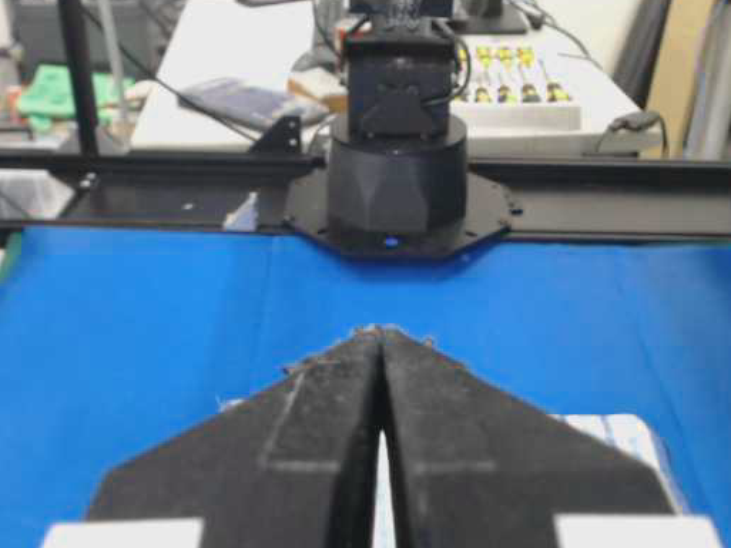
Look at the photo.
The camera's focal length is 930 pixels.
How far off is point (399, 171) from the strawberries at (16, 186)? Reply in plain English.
This photo doesn't show any strawberries.
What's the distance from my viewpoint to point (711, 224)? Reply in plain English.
Close to 83.4 centimeters.
